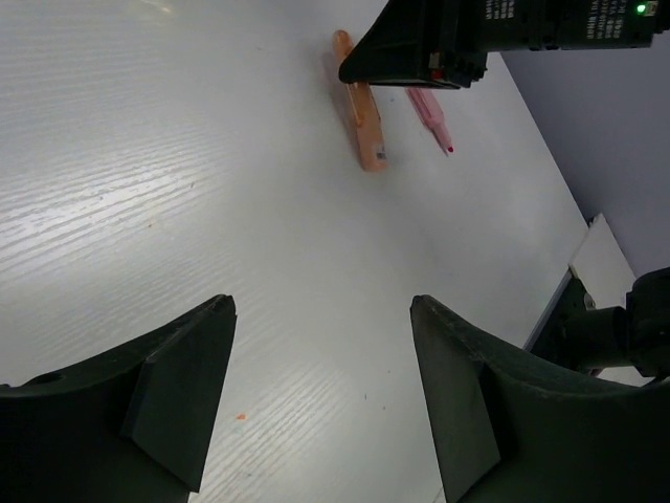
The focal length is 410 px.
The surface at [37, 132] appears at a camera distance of 200 mm.
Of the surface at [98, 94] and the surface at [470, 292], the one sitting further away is the surface at [470, 292].
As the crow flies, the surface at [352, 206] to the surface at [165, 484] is 250 mm.
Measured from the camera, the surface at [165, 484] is 91 mm away.
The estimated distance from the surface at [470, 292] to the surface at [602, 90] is 427 mm.
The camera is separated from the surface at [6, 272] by 178 mm.
